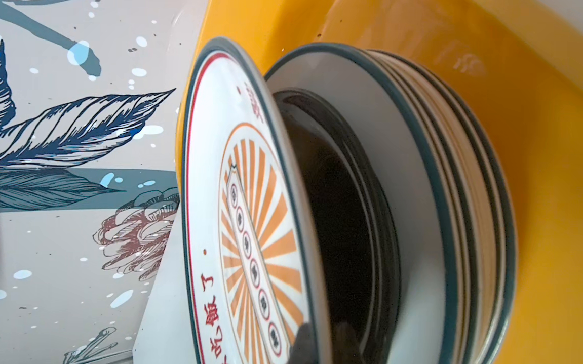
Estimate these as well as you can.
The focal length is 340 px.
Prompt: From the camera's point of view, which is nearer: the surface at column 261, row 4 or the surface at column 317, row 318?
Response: The surface at column 317, row 318.

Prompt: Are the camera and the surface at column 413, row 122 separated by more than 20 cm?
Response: No.

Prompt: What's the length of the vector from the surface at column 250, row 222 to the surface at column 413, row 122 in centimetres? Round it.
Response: 8 cm.

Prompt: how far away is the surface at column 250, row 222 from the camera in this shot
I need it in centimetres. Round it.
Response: 16 cm.

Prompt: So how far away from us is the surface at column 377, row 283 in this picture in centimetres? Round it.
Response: 12 cm.

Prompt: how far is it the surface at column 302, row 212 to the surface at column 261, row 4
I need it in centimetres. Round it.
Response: 21 cm.

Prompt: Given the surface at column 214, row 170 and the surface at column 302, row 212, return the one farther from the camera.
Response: The surface at column 214, row 170.

